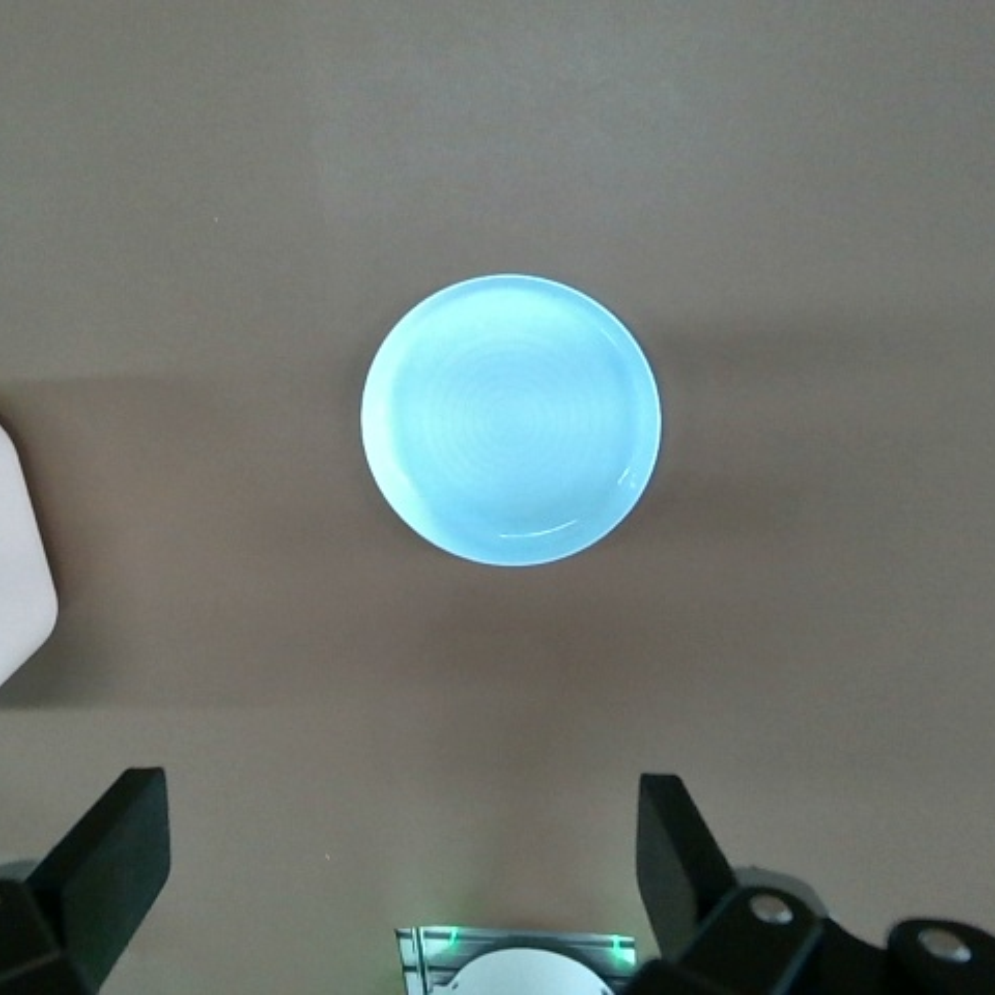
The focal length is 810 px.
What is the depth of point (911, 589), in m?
0.512
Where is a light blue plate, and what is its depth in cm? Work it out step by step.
Position in the image: (510, 405)
Edge pixels: (361, 420), (660, 420)
Size in the image = 660 − 361 = 299 px
Actual size ≈ 18.4 cm
Distance = focal length × actual size / size in the image = 810 × 18.4 / 299 = 49.8 cm
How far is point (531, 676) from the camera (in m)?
0.569
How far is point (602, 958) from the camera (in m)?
0.652
